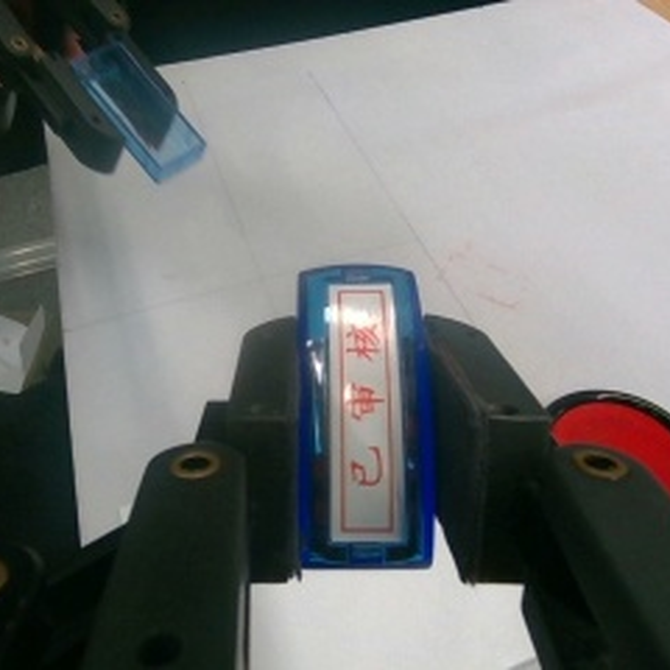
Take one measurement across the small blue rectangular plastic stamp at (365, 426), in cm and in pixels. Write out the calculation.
Actual span: about 4.8 cm
Edges: (365, 266), (365, 565)
Span in the image = 565 - 266 = 299 px
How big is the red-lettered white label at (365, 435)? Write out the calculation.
Actual span: about 4.0 cm
Edges: (363, 285), (367, 539)
Span in the image = sqrt((367 - 363)^2 + (539 - 285)^2) = 254 px
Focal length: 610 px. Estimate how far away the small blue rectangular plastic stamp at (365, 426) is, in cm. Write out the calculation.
Distance = focal length * actual span / span in the image = 610 * 4.8 / 299 = 9.8 cm
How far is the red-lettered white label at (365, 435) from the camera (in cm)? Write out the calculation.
Distance = focal length * actual span / span in the image = 610 * 4.0 / 254 = 9.6 cm
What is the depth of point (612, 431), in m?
0.25
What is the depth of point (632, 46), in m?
0.46
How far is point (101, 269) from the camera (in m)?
0.34
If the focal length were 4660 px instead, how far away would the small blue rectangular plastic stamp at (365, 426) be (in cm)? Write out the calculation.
Distance = focal length * actual span / span in the image = 4660 * 4.8 / 299 = 74.8 cm
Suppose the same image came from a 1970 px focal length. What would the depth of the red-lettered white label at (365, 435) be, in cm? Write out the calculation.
Distance = focal length * actual span / span in the image = 1970 * 4.0 / 254 = 31.0 cm
